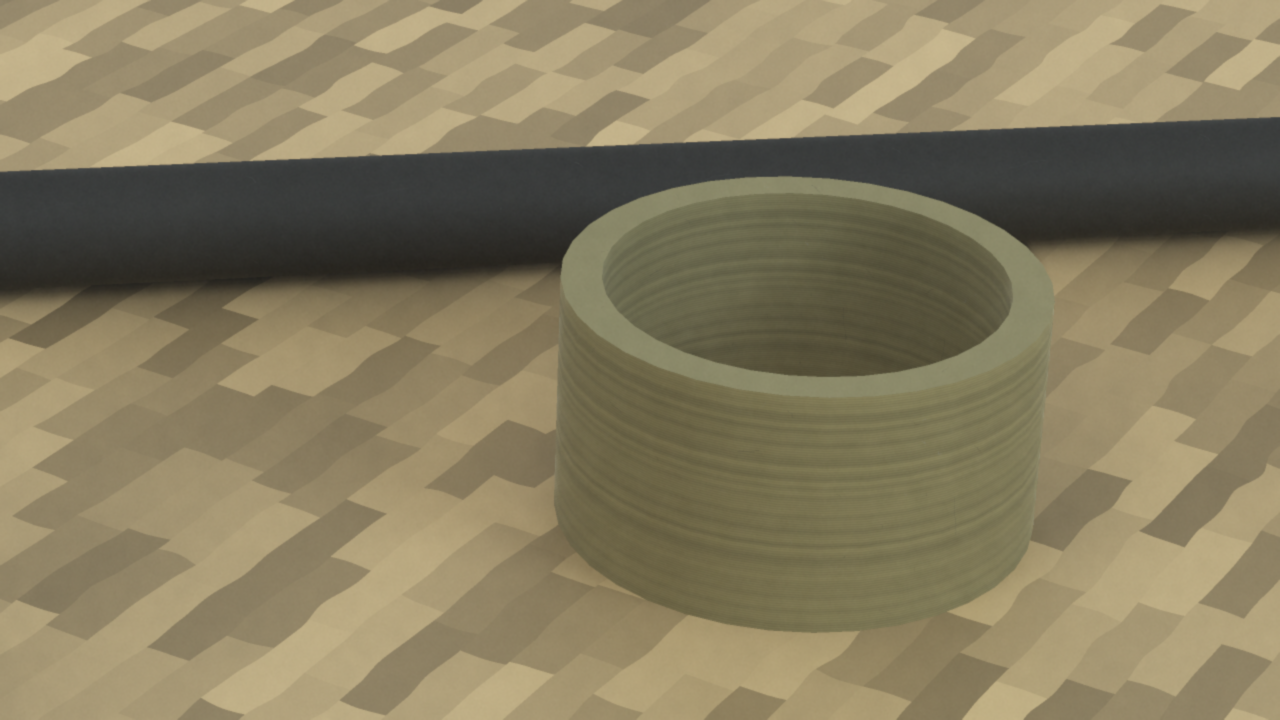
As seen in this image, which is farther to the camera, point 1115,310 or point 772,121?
point 772,121

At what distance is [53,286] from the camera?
0.78m

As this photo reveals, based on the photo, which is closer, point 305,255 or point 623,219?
point 623,219

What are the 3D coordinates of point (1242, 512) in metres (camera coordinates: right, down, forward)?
(0.115, 0.029, 0.717)

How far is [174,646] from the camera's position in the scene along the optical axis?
66.0 centimetres

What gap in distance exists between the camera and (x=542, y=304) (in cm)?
78.4

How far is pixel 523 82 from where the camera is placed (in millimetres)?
887

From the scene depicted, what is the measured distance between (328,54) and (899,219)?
22.2 cm

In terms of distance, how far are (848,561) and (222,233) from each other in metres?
0.17

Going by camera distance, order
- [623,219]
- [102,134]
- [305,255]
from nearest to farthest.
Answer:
[623,219], [305,255], [102,134]

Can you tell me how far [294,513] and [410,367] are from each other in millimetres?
63

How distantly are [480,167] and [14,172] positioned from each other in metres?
0.10

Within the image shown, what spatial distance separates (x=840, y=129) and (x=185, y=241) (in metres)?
0.17

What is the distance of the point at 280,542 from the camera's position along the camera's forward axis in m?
0.69

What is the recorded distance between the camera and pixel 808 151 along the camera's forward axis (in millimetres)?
797

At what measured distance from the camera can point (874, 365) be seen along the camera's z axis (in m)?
0.74

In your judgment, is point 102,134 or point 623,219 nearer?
point 623,219

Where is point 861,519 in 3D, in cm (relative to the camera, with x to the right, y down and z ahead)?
(3.9, 2.8, 66.2)

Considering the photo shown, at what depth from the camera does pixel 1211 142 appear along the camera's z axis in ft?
2.66

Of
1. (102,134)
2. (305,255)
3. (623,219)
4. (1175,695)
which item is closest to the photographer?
(1175,695)

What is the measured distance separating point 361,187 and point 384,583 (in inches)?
4.85

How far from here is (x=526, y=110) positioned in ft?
2.86

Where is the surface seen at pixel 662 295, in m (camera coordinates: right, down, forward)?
(0.004, -0.012, 0.723)
